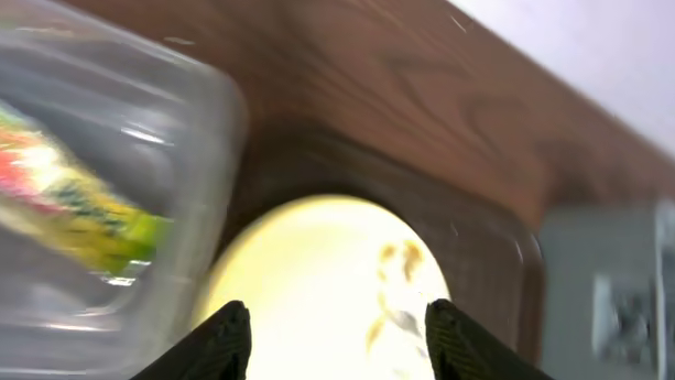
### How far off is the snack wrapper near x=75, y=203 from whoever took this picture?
~17.7cm

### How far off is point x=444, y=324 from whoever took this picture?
~8.2cm

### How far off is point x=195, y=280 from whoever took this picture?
~21.5cm

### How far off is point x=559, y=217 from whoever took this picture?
~35.6cm

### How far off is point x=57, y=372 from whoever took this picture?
~18.2cm

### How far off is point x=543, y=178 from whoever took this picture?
~38.2cm

